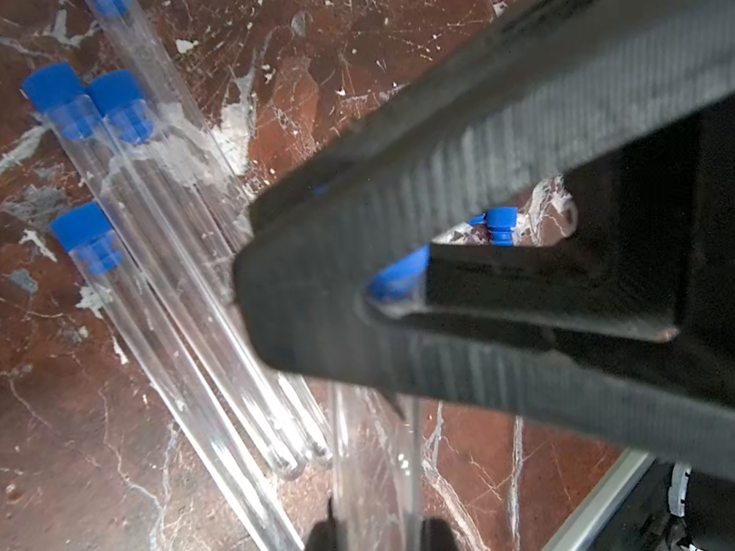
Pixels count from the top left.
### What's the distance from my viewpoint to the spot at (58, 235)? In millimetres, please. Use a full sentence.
The spot at (58, 235) appears at a camera distance of 161 mm.

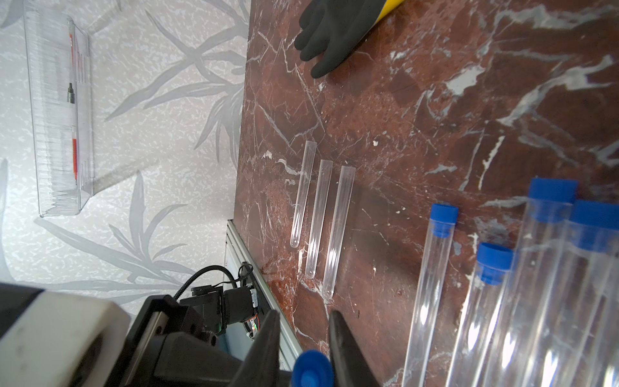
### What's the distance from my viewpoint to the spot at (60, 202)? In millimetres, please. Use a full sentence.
The spot at (60, 202) appears at a camera distance of 451 mm.

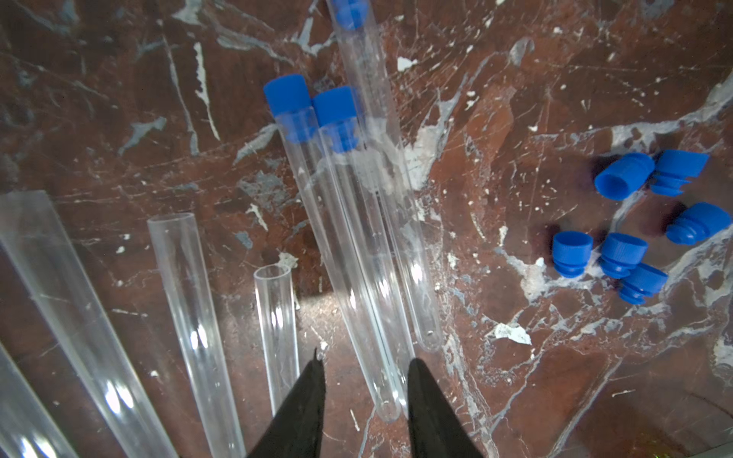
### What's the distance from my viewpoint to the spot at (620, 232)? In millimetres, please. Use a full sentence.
The spot at (620, 232) appears at a camera distance of 143 mm.

